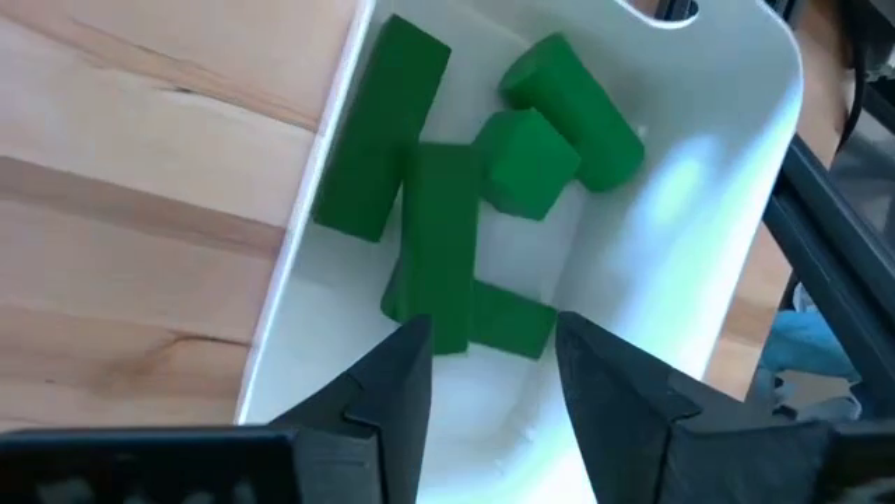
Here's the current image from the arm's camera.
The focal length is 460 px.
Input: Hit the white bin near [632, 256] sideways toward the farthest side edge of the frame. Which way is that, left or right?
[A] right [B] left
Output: B
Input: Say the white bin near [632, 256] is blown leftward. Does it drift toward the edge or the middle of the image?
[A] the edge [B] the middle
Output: B
